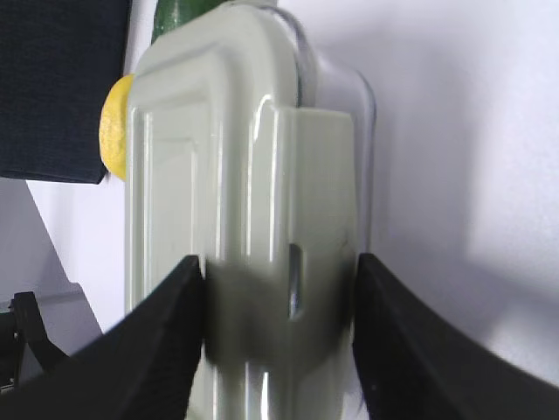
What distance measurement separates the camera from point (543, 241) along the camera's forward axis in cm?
10.3

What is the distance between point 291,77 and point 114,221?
31.2 cm

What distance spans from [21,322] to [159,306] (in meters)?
0.600

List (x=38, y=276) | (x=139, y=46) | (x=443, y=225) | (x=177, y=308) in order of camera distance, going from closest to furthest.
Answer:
(x=177, y=308) → (x=443, y=225) → (x=139, y=46) → (x=38, y=276)

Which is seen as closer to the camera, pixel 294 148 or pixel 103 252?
pixel 294 148

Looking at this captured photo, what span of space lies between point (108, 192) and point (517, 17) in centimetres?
34.4

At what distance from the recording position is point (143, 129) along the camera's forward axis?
150 mm

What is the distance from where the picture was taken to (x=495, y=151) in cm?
11.1

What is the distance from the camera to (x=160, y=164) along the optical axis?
0.139 meters

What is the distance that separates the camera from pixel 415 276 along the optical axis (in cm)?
13.2

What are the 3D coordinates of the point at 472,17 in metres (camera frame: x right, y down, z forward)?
(0.051, -0.047, 0.115)

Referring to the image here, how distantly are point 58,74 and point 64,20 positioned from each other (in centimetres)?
3.8

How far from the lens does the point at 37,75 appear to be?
30.7 centimetres

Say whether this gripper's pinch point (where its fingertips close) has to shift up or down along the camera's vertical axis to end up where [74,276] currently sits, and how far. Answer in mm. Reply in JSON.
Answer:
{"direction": "down", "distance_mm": 67}

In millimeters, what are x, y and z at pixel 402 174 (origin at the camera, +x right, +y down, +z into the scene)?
(38, -6, 134)

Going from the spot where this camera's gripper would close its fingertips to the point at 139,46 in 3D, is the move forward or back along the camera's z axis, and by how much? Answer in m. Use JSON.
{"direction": "forward", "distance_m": 0.197}

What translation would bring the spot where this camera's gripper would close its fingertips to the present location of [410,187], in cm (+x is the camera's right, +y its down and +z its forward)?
(4.1, -2.8, 1.1)

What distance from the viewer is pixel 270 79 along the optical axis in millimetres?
93

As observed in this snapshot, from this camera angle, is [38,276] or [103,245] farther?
[38,276]

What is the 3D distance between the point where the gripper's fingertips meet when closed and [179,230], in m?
0.034

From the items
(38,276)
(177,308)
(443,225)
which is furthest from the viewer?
(38,276)

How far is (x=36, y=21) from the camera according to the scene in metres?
0.295

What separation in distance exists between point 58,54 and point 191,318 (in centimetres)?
28.5

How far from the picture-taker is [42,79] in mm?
310

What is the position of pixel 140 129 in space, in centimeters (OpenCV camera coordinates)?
(-5.0, -2.3, 15.2)

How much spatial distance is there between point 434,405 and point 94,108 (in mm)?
342
